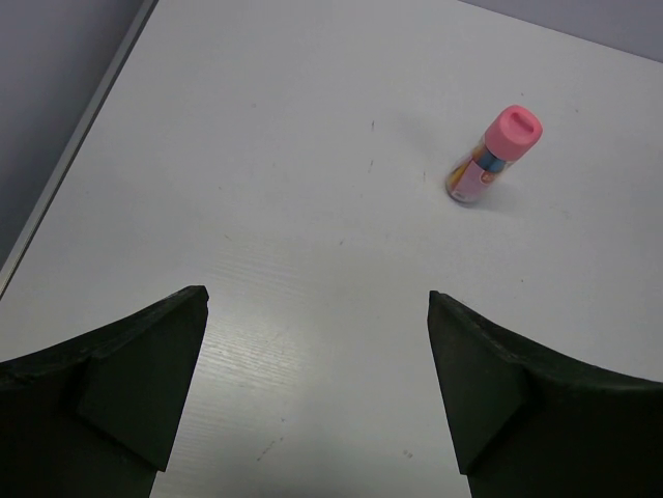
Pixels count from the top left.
* **the pink plastic bottle seen at (516, 129) lateral offset:** Right 16.9 cm.
* **end effector to the pink plastic bottle seen at (516, 129) axial:** 23.4 cm.
